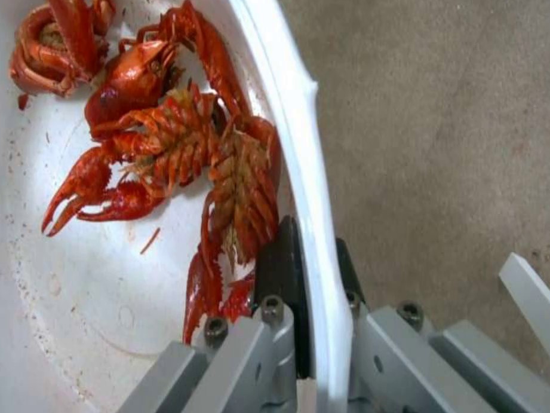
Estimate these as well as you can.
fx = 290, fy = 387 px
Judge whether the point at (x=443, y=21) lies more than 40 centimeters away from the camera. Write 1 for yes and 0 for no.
1

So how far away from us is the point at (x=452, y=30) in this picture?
Relative to the camera, the point at (x=452, y=30) sits at a depth of 59.8 centimeters.

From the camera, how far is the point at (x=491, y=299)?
From where the picture was taken, the point at (x=491, y=299) is about 65.2 centimeters away.

